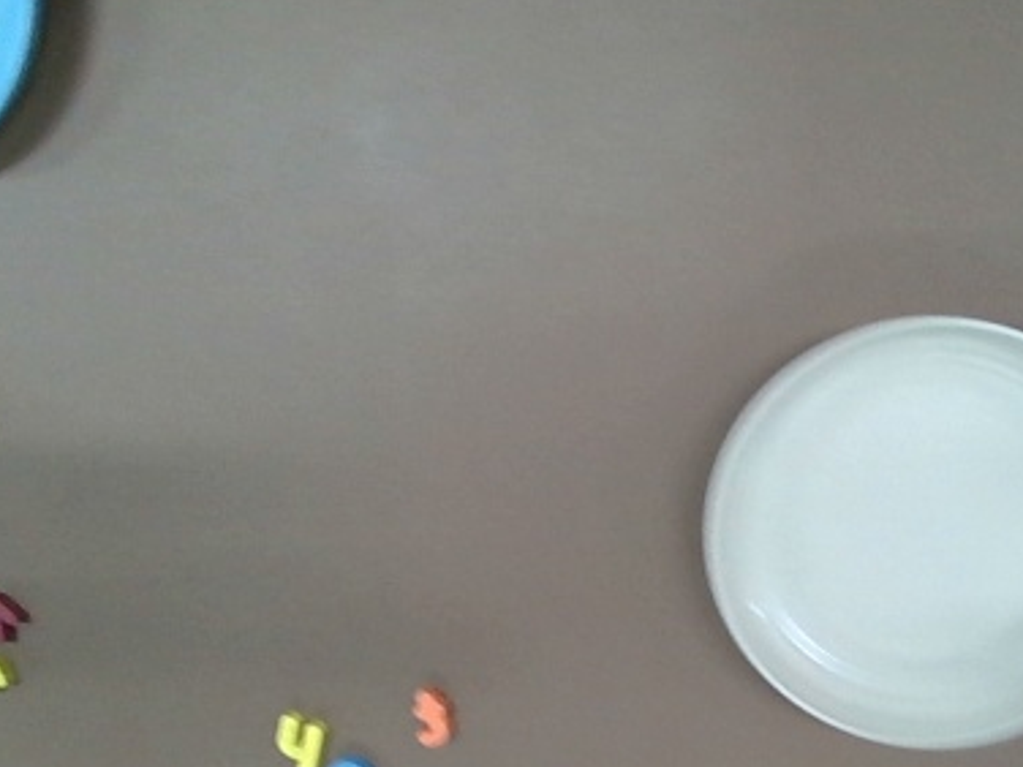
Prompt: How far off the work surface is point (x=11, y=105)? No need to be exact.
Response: It's 0 centimeters up.

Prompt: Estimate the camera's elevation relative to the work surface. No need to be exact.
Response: The camera is at 49 centimeters.

